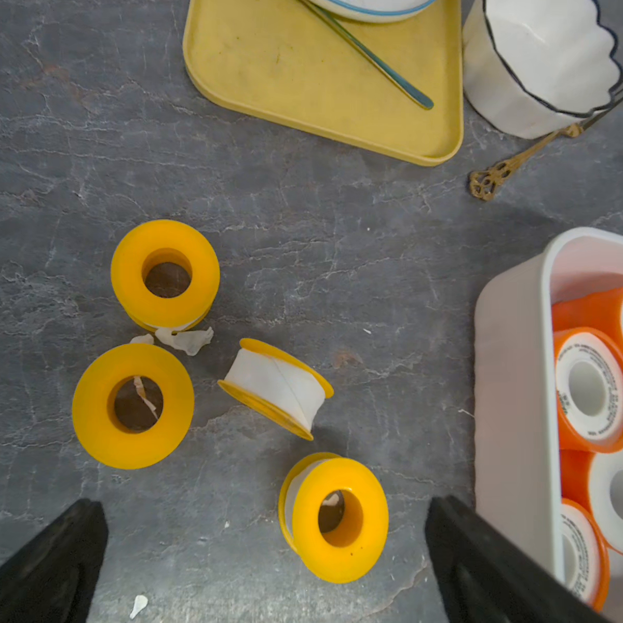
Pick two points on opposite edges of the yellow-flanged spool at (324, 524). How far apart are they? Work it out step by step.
True size ≈ 5.9 cm
Edges: (293, 549), (378, 481)
Size in the image = √((378 - 293)² + (549 - 481)²) = 109 px
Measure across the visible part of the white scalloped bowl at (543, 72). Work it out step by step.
True size ≈ 13.6 cm
Edges: (463, 69), (621, 69)
Size in the image = 621 - 463 = 158 px
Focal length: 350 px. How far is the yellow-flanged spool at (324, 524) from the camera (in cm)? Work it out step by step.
Distance from the camera = focal length × true size / size in the image = 350 × 5.9 / 109 = 18.9 cm
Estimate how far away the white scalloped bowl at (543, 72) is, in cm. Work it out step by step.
Distance from the camera = focal length × true size / size in the image = 350 × 13.6 / 158 = 30.1 cm
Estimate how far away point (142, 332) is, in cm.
20.7
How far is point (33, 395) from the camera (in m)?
0.188
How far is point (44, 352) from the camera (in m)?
0.193
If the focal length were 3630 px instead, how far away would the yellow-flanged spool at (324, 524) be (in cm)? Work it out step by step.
Distance from the camera = focal length × true size / size in the image = 3630 × 5.9 / 109 = 196.5 cm
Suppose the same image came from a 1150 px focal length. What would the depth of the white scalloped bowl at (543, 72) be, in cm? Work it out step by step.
Distance from the camera = focal length × true size / size in the image = 1150 × 13.6 / 158 = 99.0 cm
